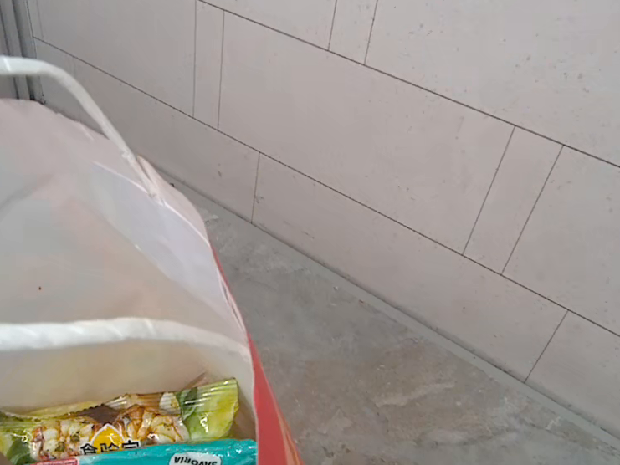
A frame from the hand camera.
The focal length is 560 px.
Where along the depth axis is the point at (449,126), counting from the camera? -> around 489 millimeters
Less than 200 millimeters between the lens and the point at (358,462)? -> no
Is the point at (602,54) further away from the camera than the point at (102,37)? -> no
how far is the point at (102,37) from the point at (551,457) in real life -> around 638 millimeters
Could you work out the distance between the point at (449,126) and the point at (358,462)? -> around 267 millimeters
I need to know if the point at (462,253) is closer than 420 millimeters to the camera. -> no
Checking: how far is the point at (551,457) from my camera right now? -> around 465 millimeters
Depth estimate for the point at (605,353), please. -> around 495 millimeters
